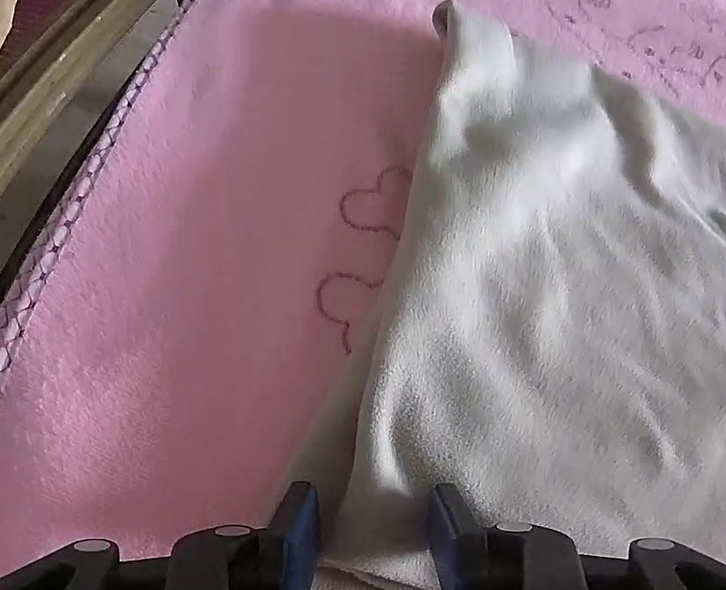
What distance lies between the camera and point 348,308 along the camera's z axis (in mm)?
200

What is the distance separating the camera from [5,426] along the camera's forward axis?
0.158m

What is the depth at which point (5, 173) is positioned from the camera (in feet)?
0.623

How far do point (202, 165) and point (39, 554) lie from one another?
0.134 metres

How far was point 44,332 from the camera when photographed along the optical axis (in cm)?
17.4

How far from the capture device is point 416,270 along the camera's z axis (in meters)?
0.180

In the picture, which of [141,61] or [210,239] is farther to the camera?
[141,61]

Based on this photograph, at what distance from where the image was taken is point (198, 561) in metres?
0.086

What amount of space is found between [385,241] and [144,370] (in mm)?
88

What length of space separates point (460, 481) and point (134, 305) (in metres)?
0.106

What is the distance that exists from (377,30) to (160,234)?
0.144 metres

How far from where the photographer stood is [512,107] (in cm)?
23.2

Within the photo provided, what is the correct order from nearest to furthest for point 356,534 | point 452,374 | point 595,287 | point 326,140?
point 356,534 → point 452,374 → point 595,287 → point 326,140

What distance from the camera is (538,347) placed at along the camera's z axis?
7.13 inches

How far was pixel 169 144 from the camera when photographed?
218mm

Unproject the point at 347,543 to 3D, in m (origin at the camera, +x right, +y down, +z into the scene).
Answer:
(-0.004, 0.057, 0.143)

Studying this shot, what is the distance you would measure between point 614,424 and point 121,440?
138 millimetres

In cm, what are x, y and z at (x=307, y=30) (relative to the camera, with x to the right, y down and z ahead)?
(-2.5, -11.5, 26.5)

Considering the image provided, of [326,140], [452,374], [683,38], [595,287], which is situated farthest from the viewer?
[683,38]

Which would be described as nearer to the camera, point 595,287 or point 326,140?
point 595,287

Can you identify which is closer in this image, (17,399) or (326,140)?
(17,399)

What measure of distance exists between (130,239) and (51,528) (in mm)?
91

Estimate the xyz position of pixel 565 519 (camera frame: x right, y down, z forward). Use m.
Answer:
(0.053, 0.058, 0.156)
